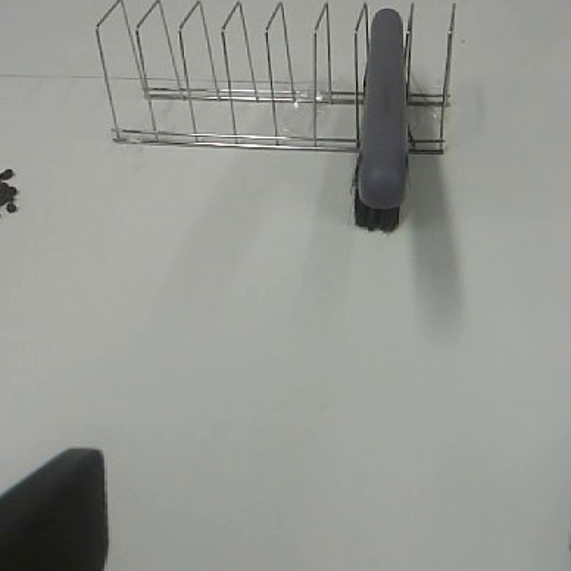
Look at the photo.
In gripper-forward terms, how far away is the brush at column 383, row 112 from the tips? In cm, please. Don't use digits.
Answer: forty-one centimetres
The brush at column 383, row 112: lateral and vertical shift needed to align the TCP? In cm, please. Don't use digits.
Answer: four centimetres right, two centimetres up
